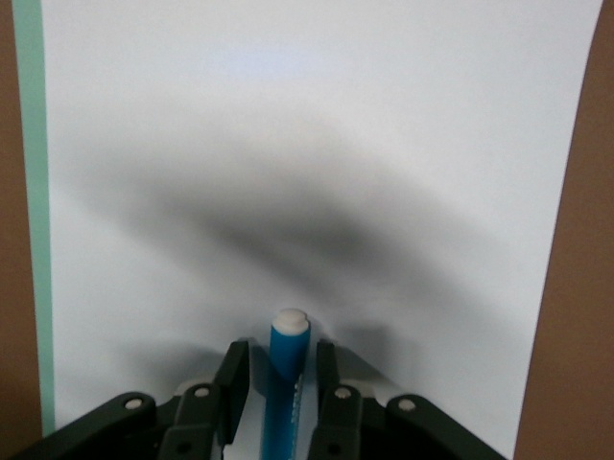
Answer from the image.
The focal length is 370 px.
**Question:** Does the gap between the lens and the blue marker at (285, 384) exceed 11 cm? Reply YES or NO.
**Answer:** YES.

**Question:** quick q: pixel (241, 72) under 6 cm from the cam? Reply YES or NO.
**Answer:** NO.

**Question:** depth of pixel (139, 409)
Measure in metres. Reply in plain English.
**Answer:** Pixel (139, 409) appears at a camera distance of 0.107 m.

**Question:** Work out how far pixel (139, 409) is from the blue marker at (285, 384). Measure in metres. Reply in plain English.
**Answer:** From pixel (139, 409) to the blue marker at (285, 384) it is 0.061 m.

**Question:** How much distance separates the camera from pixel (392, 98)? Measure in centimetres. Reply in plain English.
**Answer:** Pixel (392, 98) has a depth from the camera of 14.6 cm.

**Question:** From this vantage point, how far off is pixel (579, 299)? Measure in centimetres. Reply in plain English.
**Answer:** Pixel (579, 299) has a depth from the camera of 15.9 cm.

